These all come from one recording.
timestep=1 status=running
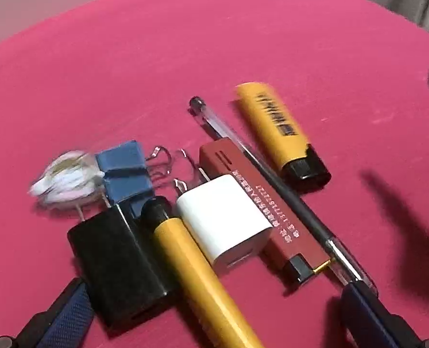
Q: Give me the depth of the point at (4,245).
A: 114mm.
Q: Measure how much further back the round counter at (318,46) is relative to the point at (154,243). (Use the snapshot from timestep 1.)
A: 138mm.
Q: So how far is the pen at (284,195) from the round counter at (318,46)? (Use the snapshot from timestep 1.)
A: 182mm.
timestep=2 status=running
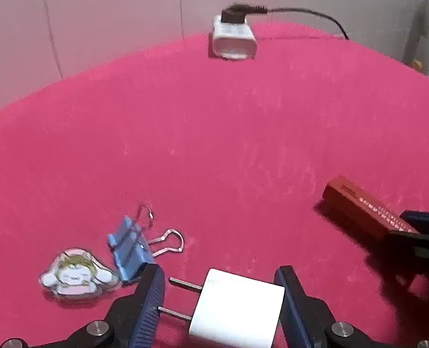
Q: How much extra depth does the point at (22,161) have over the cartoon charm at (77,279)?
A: 88mm.
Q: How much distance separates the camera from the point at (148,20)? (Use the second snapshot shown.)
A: 369mm.
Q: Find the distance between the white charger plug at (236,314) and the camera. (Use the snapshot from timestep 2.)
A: 88mm.
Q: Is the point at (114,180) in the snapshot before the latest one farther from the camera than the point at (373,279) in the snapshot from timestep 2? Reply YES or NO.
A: NO.
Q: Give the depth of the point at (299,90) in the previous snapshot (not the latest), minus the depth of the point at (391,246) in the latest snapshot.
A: 56mm.
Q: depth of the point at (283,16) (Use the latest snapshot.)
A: 516mm.
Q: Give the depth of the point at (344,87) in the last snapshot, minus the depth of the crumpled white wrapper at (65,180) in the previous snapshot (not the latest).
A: 181mm.
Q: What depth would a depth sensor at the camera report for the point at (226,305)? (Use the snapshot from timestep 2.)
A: 91mm.
